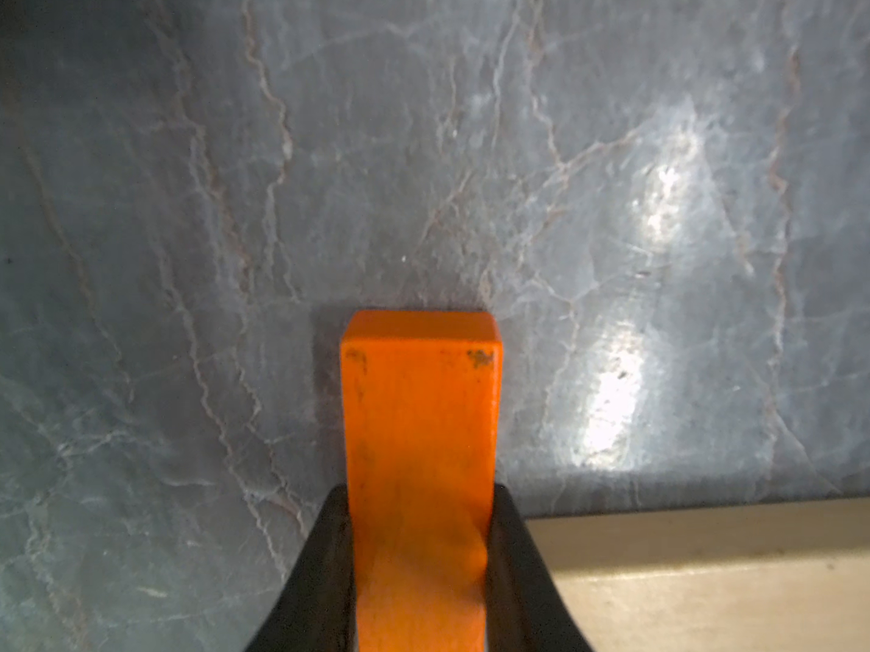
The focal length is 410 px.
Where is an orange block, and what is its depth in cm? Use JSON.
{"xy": [419, 362], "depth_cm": 7.2}
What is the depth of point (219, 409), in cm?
9.3
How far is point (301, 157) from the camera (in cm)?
7.8
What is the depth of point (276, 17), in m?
0.071
